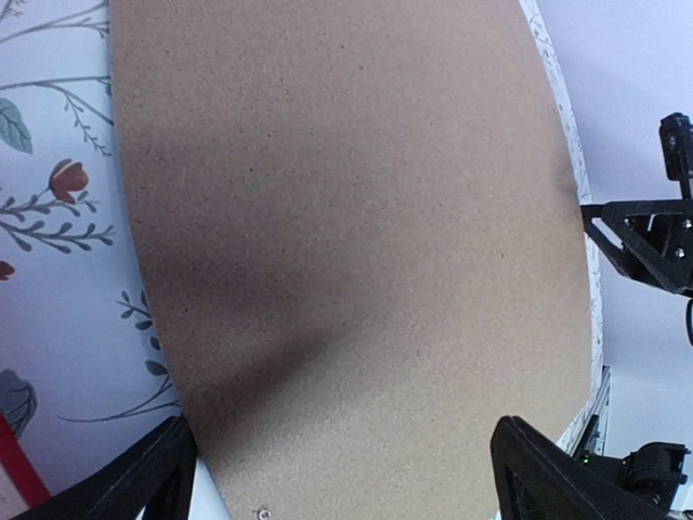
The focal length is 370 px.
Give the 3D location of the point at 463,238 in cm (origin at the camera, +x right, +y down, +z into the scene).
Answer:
(5.8, -0.8, 17.1)

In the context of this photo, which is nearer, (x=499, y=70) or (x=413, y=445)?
(x=413, y=445)

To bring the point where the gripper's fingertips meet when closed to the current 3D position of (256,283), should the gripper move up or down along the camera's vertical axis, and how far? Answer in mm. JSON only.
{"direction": "up", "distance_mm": 43}

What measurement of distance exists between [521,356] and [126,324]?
0.21 meters

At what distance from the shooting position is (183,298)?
0.319 ft

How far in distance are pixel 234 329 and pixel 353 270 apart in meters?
0.05

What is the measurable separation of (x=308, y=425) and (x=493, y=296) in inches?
4.72

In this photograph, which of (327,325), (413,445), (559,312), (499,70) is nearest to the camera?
(327,325)

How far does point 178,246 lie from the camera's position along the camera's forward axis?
0.10 m

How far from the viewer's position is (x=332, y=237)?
127 millimetres

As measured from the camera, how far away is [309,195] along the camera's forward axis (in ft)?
0.40

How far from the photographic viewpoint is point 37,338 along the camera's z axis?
7.2 centimetres

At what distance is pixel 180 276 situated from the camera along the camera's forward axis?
0.10 metres

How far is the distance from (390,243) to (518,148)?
0.14 m

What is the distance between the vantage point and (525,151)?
0.23m

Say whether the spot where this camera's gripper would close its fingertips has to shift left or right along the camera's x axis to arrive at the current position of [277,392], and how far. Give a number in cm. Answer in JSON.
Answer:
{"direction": "left", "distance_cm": 2.1}

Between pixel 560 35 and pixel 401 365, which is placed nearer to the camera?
pixel 401 365

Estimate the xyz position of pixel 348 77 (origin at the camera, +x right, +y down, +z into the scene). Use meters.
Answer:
(0.002, -0.071, 0.136)

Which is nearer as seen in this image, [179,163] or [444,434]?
[179,163]

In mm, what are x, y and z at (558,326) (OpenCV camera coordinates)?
(162, 54, 243)

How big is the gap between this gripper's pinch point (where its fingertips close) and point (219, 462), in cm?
4.0

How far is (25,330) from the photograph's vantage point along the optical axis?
0.07 meters

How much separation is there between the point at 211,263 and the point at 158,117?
47mm

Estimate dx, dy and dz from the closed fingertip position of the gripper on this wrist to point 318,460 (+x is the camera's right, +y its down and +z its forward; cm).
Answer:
(-0.9, 2.1, 2.3)

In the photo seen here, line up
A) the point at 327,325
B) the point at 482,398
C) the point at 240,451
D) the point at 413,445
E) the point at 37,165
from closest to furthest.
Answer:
the point at 37,165
the point at 240,451
the point at 327,325
the point at 413,445
the point at 482,398

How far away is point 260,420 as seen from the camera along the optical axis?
0.11 meters
